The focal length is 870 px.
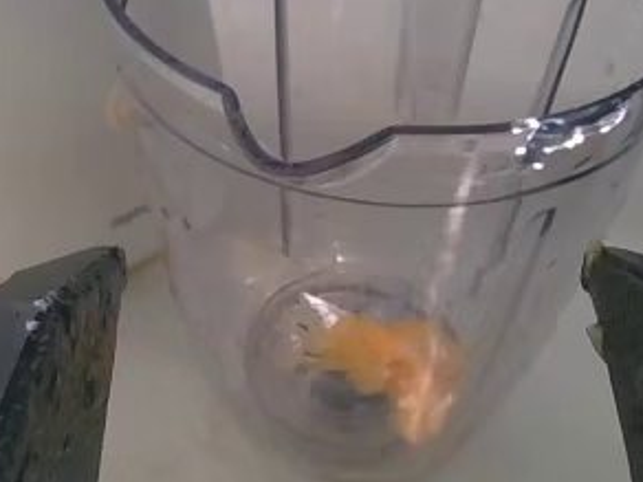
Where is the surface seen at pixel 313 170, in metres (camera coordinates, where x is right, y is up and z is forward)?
(-0.002, 0.012, 0.145)

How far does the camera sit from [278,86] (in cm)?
27.6

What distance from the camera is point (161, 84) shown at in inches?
5.98

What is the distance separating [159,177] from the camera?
0.185 m

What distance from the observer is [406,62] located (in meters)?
0.271

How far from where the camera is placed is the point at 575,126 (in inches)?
5.63

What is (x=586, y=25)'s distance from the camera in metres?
0.216

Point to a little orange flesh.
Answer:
(384,353)

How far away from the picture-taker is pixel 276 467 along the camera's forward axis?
29.2cm

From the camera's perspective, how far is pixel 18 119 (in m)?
0.276
